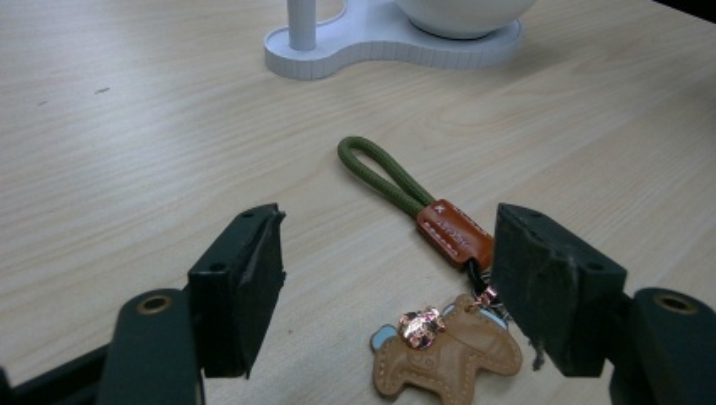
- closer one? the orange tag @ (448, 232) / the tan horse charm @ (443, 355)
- the tan horse charm
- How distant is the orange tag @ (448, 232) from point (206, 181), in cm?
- around 12.7 centimeters
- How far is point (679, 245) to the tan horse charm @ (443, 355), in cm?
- around 15.6 centimeters
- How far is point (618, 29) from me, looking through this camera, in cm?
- around 39.3 centimeters
